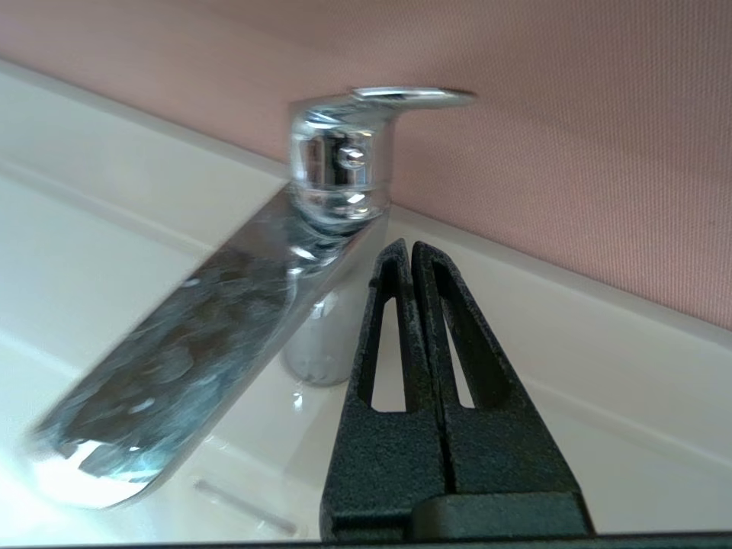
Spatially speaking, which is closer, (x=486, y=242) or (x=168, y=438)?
(x=168, y=438)

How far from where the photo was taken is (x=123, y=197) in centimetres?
35.1

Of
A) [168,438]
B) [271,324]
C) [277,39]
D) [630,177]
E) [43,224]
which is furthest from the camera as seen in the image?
[43,224]

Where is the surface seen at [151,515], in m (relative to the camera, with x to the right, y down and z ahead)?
(-0.126, 0.142, 0.285)

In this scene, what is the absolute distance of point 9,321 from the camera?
0.293m

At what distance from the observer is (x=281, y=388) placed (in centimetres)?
27.9

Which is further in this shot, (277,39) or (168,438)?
(277,39)

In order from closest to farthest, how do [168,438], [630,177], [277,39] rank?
[168,438] → [630,177] → [277,39]

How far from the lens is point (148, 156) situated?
315mm

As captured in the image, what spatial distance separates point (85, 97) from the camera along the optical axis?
315mm

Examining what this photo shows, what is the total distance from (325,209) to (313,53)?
3.92 inches

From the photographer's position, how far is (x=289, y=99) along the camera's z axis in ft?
0.847

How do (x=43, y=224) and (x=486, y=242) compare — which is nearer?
(x=486, y=242)

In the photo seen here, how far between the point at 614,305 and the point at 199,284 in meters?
0.187

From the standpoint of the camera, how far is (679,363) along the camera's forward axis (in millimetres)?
229

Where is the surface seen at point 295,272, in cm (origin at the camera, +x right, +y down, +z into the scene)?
(-2.6, -0.1, 18.5)

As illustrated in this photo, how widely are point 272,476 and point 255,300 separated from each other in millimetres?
120

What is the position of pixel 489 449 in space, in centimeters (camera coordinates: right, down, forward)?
(1.8, 2.6, 7.1)

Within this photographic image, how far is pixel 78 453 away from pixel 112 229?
267mm

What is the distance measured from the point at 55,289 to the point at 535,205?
11.61 inches

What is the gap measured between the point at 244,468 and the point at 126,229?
205 millimetres

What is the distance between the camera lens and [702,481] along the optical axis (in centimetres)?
24.2

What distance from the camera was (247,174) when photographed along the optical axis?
0.288 meters
